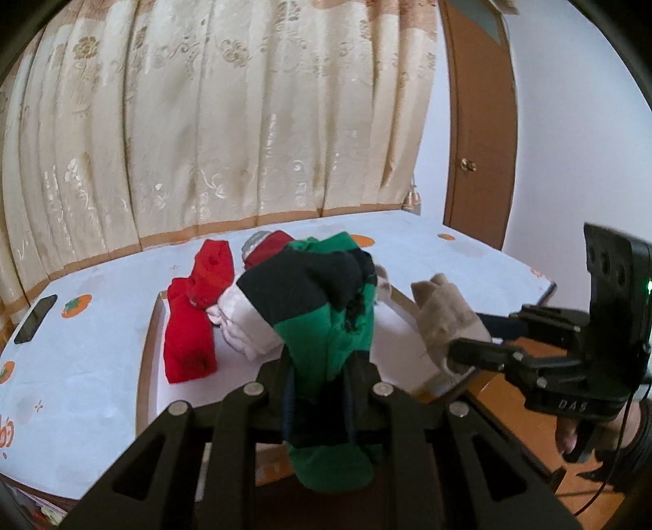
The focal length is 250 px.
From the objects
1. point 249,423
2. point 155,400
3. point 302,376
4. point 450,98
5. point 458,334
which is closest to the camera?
point 249,423

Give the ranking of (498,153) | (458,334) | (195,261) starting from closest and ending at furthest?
1. (458,334)
2. (195,261)
3. (498,153)

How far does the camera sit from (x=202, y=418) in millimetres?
66

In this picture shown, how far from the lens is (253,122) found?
50.7 cm

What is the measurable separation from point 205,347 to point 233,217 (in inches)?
18.23

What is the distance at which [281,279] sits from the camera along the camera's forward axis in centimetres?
9.7

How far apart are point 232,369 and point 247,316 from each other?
2.34 inches

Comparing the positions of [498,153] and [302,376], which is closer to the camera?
[302,376]

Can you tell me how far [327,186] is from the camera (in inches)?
26.48

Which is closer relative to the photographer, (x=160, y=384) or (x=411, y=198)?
(x=160, y=384)

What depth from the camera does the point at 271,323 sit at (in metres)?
0.095

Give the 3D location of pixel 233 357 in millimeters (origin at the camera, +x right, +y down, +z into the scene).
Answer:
(-92, 84, 248)

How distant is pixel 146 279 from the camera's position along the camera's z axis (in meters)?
0.397

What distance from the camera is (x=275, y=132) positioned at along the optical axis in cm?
52.9

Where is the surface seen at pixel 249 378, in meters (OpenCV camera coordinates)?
(-0.068, 0.097, 0.224)

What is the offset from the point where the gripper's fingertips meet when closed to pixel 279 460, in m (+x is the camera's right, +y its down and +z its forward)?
(-0.029, 0.100, 0.018)

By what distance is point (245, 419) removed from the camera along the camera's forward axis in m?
0.063

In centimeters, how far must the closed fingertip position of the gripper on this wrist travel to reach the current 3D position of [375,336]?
16.5

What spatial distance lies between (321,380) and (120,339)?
1.032 feet

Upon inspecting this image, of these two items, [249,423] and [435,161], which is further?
[435,161]

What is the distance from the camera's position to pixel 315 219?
27.53 inches

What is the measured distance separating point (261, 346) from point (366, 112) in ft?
2.168

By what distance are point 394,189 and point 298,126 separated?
0.385m

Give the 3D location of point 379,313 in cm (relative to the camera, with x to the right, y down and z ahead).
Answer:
(7.8, 4.5, 31.6)

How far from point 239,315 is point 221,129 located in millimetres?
476

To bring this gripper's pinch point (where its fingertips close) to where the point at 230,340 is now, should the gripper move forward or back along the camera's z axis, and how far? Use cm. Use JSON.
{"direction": "forward", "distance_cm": 10.9}

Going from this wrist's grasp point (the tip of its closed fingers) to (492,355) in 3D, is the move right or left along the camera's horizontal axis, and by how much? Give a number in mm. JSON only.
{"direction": "right", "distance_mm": 107}
